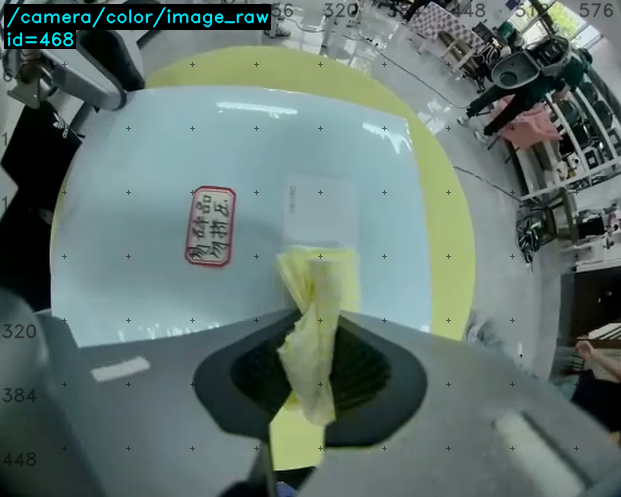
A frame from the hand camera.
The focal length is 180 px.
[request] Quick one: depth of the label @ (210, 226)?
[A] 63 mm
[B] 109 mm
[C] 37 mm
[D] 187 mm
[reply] [B]
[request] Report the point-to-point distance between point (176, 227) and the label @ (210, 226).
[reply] 24 mm
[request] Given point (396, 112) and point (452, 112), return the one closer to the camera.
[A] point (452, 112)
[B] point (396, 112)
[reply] [B]
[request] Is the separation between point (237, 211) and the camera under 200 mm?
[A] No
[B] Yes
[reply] [B]
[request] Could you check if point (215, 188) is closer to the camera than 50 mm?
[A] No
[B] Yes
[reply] [A]
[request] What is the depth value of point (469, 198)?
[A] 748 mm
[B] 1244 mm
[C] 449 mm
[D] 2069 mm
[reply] [B]
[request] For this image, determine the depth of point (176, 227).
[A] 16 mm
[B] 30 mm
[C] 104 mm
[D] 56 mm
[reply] [C]
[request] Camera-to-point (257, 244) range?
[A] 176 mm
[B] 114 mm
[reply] [B]
